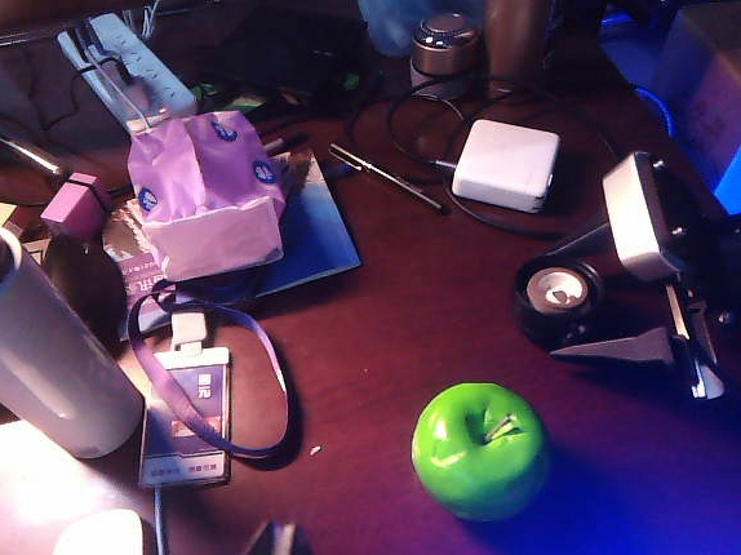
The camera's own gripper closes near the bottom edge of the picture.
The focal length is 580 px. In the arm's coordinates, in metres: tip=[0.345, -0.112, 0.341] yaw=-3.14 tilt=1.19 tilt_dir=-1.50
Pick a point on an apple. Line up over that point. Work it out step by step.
Apple: at (478, 444)
Where the gripper would land: below the image
Error right in the image ~ 0.056 m
Error up in the image ~ 0.117 m
Image right, in the arm's axes = (cos(yaw), sin(yaw)) = (cos(-3.14), sin(-3.14)) = (-1.000, -0.002)
Image up, in the arm's axes = (-sin(yaw), cos(yaw)) = (0.002, -1.000)
Move = error right * image right + error up * image up = 0.056 * (-1.000, -0.002) + 0.117 * (0.002, -1.000) = (-0.056, -0.117) m
Goal = tip + move = (0.345, -0.112) + (-0.056, -0.117) = (0.289, -0.229) m
Distance to move = sqrt((-0.056)**2 + (-0.117)**2) = 0.130 m
Already lined up (within 0.02 m)? 0.130 >= 0.02, so no
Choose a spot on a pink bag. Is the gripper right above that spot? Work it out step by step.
Pink bag: at (203, 173)
Where the gripper would land: below the image
Error right in the image ~ -0.125 m
Error up in the image ~ 0.323 m
Image right, in the arm's axes = (cos(yaw), sin(yaw)) = (cos(-3.14), sin(-3.14)) = (-1.000, -0.002)
Image up, in the arm's axes = (-sin(yaw), cos(yaw)) = (0.002, -1.000)
Move = error right * image right + error up * image up = -0.125 * (-1.000, -0.002) + 0.323 * (0.002, -1.000) = (0.126, -0.323) m
Goal = tip + move = (0.345, -0.112) + (0.126, -0.323) = (0.471, -0.435) m
Distance to move = sqrt(0.126**2 + (-0.323)**2) = 0.347 m
Lined up (within 0.02 m)? 0.347 >= 0.02, so no
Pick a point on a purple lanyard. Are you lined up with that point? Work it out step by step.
Purple lanyard: at (174, 394)
Where the gripper would land: below the image
Error right in the image ~ -0.155 m
Error up in the image ~ 0.186 m
Image right, in the arm's axes = (cos(yaw), sin(yaw)) = (cos(-3.14), sin(-3.14)) = (-1.000, -0.002)
Image up, in the arm's axes = (-sin(yaw), cos(yaw)) = (0.002, -1.000)
Move = error right * image right + error up * image up = -0.155 * (-1.000, -0.002) + 0.186 * (0.002, -1.000) = (0.155, -0.186) m
Goal = tip + move = (0.345, -0.112) + (0.155, -0.186) = (0.500, -0.298) m
Distance to move = sqrt(0.155**2 + (-0.186)**2) = 0.242 m
Lined up (within 0.02 m)? 0.242 >= 0.02, so no
